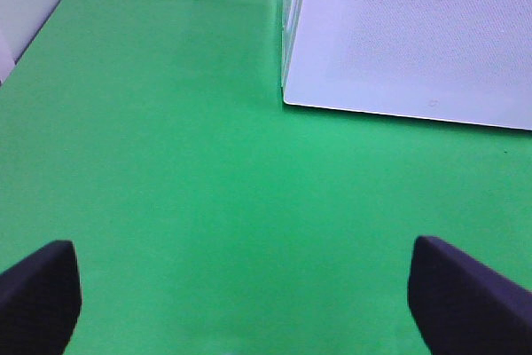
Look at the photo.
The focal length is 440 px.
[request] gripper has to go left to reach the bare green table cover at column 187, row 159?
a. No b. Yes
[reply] b. Yes
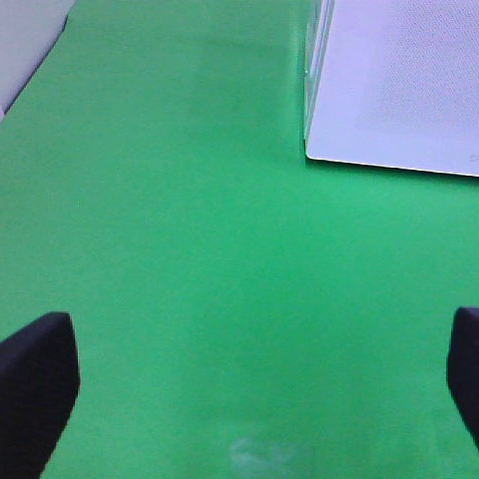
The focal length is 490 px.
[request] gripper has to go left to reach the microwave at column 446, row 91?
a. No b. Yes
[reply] a. No
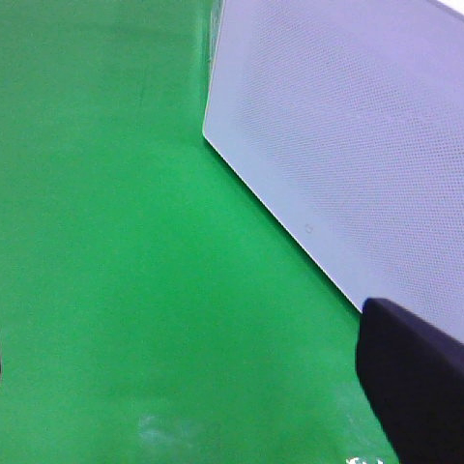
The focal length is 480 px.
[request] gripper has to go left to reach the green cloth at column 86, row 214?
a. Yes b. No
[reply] a. Yes
